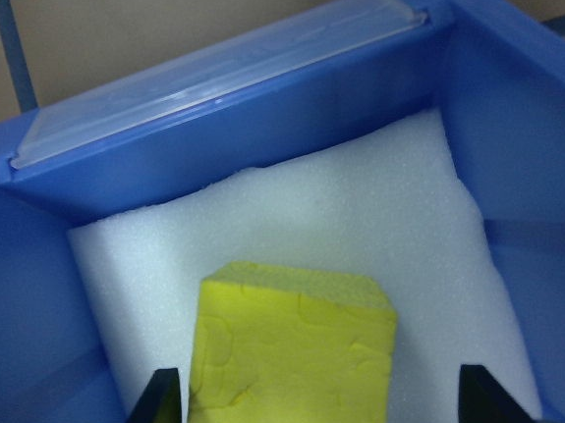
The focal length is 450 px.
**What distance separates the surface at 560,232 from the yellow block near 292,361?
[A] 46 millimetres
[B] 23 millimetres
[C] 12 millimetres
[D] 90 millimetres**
[D] 90 millimetres

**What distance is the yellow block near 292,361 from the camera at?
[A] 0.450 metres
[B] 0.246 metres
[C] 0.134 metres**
[C] 0.134 metres

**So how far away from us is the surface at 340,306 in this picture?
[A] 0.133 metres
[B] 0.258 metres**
[A] 0.133 metres

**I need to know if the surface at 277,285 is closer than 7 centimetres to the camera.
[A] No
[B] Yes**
[A] No

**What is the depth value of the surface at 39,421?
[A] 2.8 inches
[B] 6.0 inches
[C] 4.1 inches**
[B] 6.0 inches

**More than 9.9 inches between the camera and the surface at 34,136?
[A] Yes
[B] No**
[B] No

